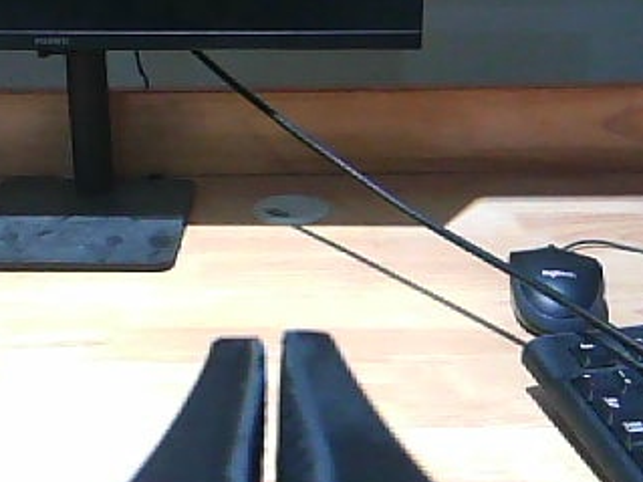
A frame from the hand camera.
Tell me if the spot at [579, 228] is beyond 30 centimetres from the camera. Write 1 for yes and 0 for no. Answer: 1
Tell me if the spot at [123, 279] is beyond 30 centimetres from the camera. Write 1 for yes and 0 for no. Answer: 1
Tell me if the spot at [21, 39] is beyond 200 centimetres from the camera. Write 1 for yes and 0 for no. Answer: 0
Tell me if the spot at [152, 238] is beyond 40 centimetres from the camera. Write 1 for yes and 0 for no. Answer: 1
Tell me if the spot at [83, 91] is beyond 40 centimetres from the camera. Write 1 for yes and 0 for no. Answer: 1
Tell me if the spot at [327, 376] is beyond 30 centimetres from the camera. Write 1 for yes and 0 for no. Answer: 0
